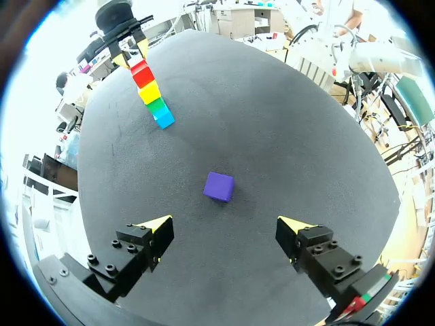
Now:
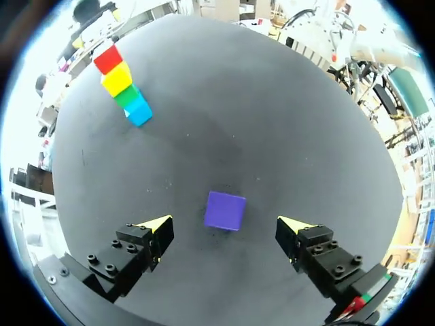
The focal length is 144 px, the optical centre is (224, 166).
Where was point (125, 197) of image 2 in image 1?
[148, 181]
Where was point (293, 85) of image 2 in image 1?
[288, 98]
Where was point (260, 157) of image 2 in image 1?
[254, 154]
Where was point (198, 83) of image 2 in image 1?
[211, 97]
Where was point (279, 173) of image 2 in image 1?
[268, 166]
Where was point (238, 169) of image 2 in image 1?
[237, 162]
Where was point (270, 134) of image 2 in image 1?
[263, 137]
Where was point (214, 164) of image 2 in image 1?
[219, 158]
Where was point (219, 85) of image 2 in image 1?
[227, 99]
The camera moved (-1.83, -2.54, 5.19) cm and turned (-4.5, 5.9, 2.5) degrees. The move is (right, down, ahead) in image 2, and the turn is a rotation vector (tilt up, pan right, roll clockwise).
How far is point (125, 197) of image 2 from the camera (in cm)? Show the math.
Same point in image 1: (148, 181)
Lens distortion: too large to triangulate
Depth ~ 14.8 cm
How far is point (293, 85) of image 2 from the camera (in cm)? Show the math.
Same point in image 1: (288, 98)
Lens distortion: too large to triangulate
Depth ~ 18.8 cm
